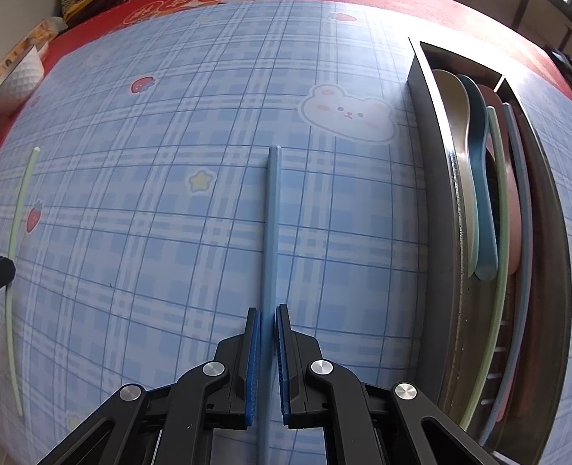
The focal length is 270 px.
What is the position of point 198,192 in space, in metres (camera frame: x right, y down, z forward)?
(-0.051, -0.024, 0.149)

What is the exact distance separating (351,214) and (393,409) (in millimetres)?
101

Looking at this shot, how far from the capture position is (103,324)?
0.125 meters

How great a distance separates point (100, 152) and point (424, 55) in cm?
26.3

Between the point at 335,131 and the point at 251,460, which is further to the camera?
the point at 335,131

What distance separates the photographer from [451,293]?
92 millimetres

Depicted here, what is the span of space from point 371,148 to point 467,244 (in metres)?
0.087

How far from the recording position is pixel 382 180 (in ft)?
0.478

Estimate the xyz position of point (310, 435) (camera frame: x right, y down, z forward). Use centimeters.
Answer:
(1.4, 9.8, 10.2)

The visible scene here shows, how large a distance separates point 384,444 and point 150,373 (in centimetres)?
12.0

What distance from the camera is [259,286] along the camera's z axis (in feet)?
0.425

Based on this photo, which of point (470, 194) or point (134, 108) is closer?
point (470, 194)

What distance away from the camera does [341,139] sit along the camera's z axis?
0.157 m

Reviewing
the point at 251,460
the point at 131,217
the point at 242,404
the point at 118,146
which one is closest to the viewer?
the point at 242,404

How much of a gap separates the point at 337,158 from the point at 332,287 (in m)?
0.075

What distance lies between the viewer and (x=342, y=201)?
0.142 meters

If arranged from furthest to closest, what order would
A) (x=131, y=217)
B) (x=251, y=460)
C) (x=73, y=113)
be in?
1. (x=73, y=113)
2. (x=131, y=217)
3. (x=251, y=460)

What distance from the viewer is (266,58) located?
0.628 ft

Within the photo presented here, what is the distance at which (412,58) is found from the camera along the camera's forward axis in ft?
0.622

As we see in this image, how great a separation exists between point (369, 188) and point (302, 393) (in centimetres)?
11.3

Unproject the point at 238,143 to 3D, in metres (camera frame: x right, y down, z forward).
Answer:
(-0.029, -0.056, 0.160)

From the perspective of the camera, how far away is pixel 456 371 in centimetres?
7.5

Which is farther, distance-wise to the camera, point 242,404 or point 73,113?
point 73,113
